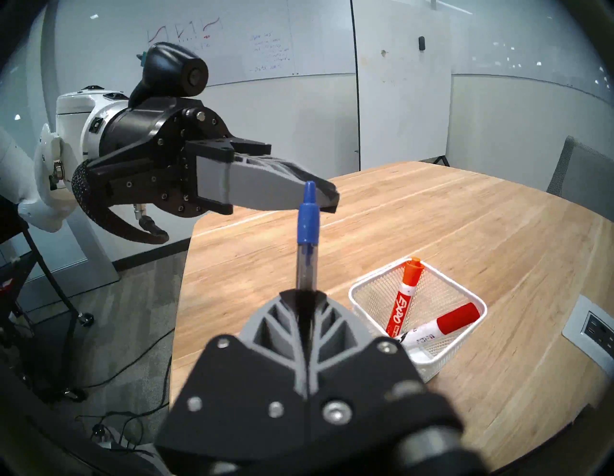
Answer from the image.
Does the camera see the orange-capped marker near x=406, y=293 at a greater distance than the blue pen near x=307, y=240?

Yes

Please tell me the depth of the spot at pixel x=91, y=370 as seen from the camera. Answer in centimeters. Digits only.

98.0

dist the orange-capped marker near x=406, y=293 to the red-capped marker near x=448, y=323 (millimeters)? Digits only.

52

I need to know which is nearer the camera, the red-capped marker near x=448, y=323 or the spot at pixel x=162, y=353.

red-capped marker near x=448, y=323

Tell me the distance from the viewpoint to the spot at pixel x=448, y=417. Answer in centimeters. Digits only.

4.2

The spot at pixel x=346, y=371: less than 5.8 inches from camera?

Yes

